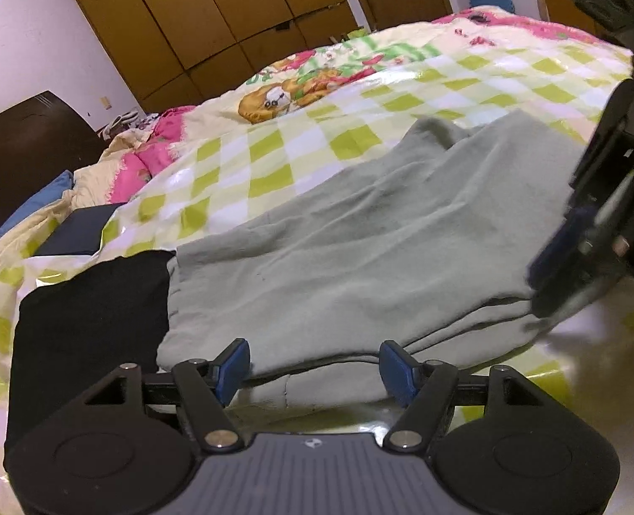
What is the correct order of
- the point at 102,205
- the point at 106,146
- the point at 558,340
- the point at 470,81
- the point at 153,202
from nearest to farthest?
the point at 558,340 < the point at 470,81 < the point at 153,202 < the point at 102,205 < the point at 106,146

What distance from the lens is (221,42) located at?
172.4cm

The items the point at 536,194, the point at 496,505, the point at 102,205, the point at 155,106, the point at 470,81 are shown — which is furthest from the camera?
the point at 155,106

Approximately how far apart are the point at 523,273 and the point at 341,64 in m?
0.887

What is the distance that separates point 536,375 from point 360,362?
92mm

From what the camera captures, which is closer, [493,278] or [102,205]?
[493,278]

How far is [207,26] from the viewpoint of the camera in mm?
1622

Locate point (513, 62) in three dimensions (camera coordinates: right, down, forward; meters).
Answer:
(0.374, -0.376, 0.425)

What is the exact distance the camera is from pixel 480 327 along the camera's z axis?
145 mm

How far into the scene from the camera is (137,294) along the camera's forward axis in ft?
0.878

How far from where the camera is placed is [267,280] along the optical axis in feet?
0.714

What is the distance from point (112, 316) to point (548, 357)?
0.331 m

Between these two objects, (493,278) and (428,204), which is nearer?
(493,278)

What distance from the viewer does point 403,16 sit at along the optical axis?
2.166 metres

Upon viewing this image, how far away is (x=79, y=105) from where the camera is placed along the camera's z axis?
1.188 metres

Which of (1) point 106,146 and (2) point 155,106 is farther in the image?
(2) point 155,106

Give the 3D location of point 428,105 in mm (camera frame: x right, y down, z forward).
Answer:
(157, -216, 391)

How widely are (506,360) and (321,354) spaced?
0.306 feet

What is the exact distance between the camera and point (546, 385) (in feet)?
0.378

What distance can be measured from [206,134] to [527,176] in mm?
765

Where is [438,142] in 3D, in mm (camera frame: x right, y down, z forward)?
(118, -113, 276)

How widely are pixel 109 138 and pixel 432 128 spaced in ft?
4.880

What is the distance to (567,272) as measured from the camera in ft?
0.440
